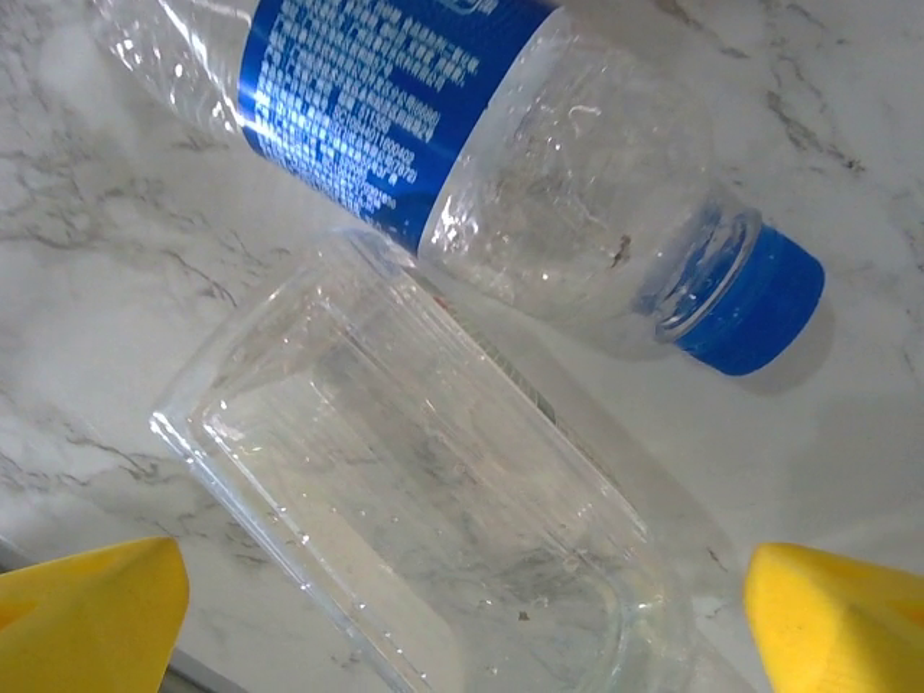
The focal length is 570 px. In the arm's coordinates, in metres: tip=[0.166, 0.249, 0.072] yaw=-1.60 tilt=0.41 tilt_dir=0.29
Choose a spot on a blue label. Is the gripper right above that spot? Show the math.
Blue label: at (367, 93)
Where the gripper would land: (496, 475)
Error right in the picture ≈ -0.016 m
Error up in the picture ≈ 0.080 m
Picture right, in the arm's axes = (cos(yaw), sin(yaw)) = (cos(-1.60), sin(-1.60)) = (-0.029, -1.000)
Picture up, in the arm's axes = (-sin(yaw), cos(yaw)) = (1.000, -0.029)
Move = error right × picture right + error up × picture up = -0.016 × (-0.029, -1.000) + 0.080 × (1.000, -0.029) = (0.080, 0.014) m
New position = tip + move = (0.166, 0.249) + (0.080, 0.014) = (0.246, 0.263) m
Distance to move = √(0.080² + 0.014²) = 0.081 m
Lined up (within 0.02 m)? 0.081 ≥ 0.02, so no
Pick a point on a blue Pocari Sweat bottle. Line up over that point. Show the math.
Blue Pocari Sweat bottle: at (527, 158)
Where the gripper would land: (496, 475)
Error right in the picture ≈ 0.010 m
Error up in the picture ≈ 0.069 m
Picture right, in the arm's axes = (cos(yaw), sin(yaw)) = (cos(-1.60), sin(-1.60)) = (-0.029, -1.000)
Picture up, in the arm's axes = (-sin(yaw), cos(yaw)) = (1.000, -0.029)
Move = error right × picture right + error up × picture up = 0.010 × (-0.029, -1.000) + 0.069 × (1.000, -0.029) = (0.069, -0.012) m
New position = tip + move = (0.166, 0.249) + (0.069, -0.012) = (0.235, 0.237) m
Distance to move = √(0.069² + (-0.012)²) = 0.070 m
Lined up already (within 0.02 m)? 0.070 ≥ 0.02, so no
